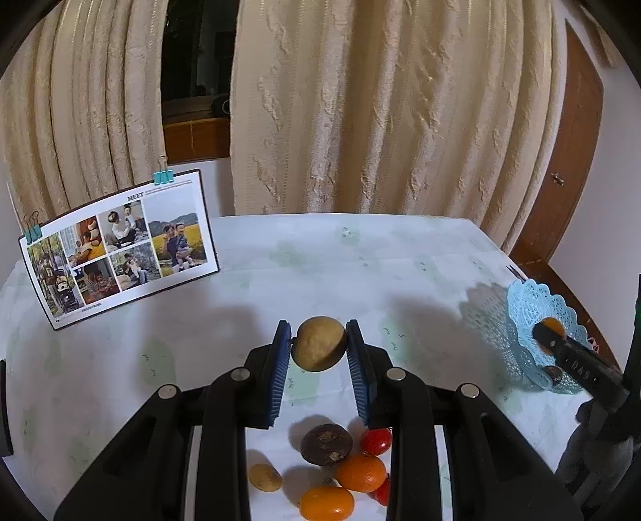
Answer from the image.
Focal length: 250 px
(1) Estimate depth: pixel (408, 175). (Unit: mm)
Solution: 634 mm
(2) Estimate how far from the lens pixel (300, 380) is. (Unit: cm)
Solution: 22.2 cm
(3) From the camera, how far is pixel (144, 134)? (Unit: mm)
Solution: 384 mm
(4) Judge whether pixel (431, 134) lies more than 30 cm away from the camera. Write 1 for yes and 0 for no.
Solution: 1
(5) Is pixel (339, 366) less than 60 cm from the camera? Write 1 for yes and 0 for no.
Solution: 1
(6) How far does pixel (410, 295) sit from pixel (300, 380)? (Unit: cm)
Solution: 19.4 cm
